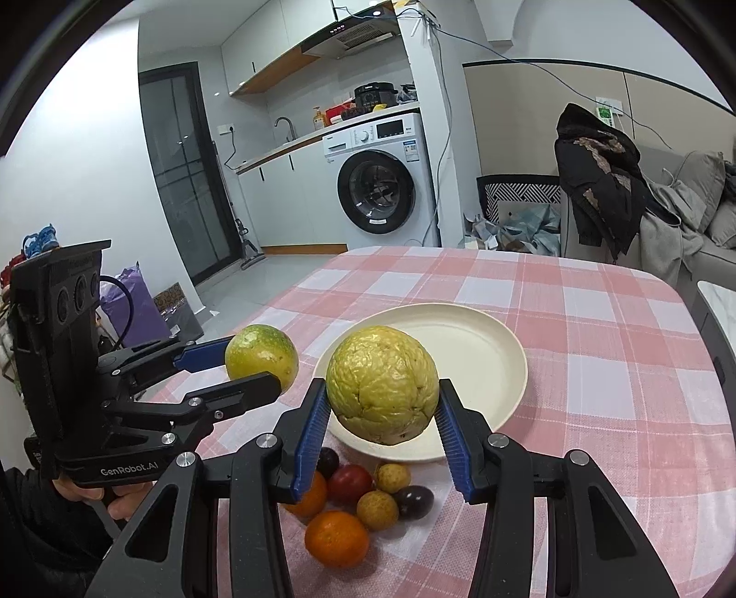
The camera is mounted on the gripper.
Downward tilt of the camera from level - 28°
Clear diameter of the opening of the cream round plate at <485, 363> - 18.1 cm
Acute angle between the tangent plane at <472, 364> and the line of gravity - 88°
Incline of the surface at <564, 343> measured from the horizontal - 0°
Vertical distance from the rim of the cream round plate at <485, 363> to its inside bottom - 2.3 cm
